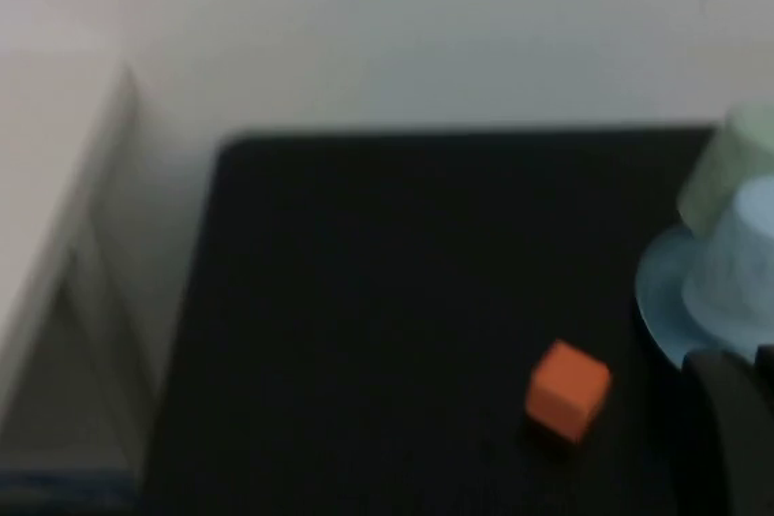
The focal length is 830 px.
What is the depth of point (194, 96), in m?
0.66
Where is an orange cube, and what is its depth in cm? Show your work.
Pixel: (568, 387)
Endpoints: (546, 426), (585, 355)
Size in pixels = √((585 - 546)² + (426 - 355)²) = 81 px
Physical size ≈ 4.6 cm
Distance from the camera = focal length × physical size / size in pixels = 830 × 4.6 / 81 = 47.1 cm
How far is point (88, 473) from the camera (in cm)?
99.0
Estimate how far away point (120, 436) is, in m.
0.83
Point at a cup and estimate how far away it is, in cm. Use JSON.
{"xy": [756, 277], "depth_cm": 45.5}
